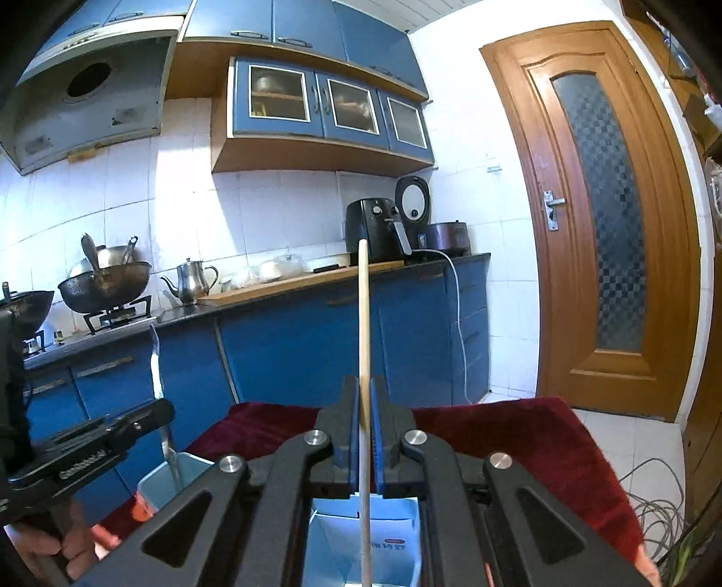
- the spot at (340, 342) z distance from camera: 0.763 meters
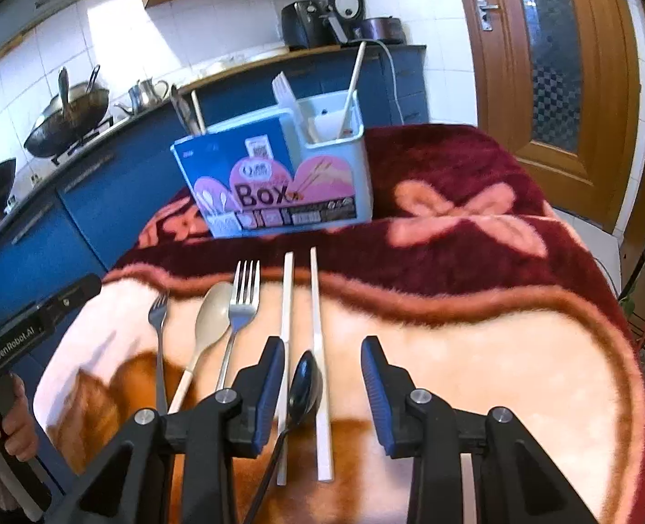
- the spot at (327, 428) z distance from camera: 0.121 meters
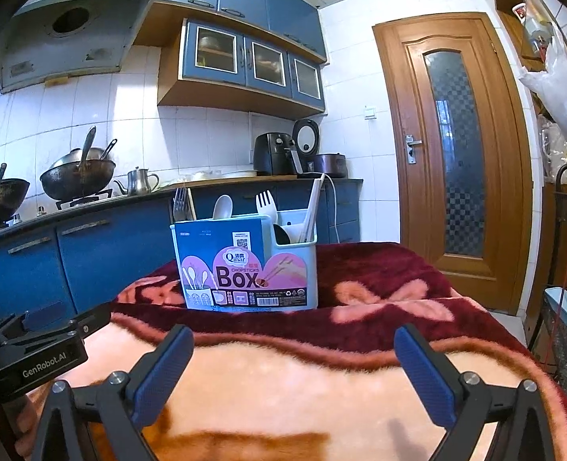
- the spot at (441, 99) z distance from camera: 1.080 meters
